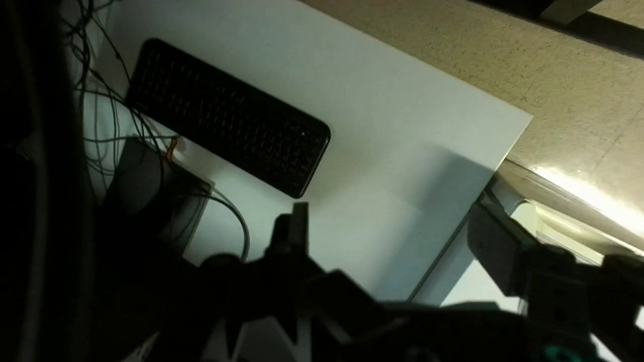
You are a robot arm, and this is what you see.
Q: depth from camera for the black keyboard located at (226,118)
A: 0.765 m
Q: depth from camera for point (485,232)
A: 0.155 m
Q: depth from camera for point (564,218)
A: 0.550 m
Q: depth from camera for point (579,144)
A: 1.279 m
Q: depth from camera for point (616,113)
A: 1.232 m
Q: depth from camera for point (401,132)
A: 0.686 m
